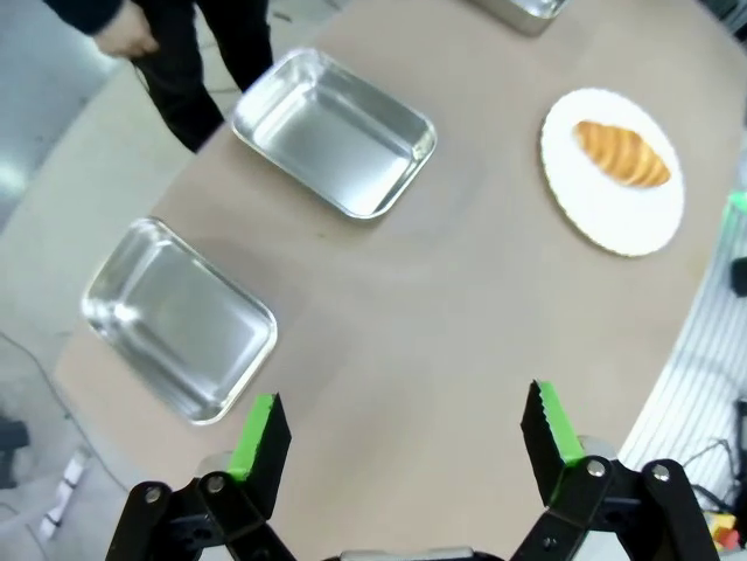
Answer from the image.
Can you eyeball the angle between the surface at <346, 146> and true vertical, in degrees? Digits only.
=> 89
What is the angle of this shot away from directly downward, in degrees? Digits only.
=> 9
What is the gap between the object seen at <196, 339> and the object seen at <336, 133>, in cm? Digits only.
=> 11.6
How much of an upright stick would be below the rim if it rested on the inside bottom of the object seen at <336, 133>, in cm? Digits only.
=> 5.2
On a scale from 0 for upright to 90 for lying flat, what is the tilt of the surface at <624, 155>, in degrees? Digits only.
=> 60
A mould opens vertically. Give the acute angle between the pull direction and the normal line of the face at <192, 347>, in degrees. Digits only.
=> 1
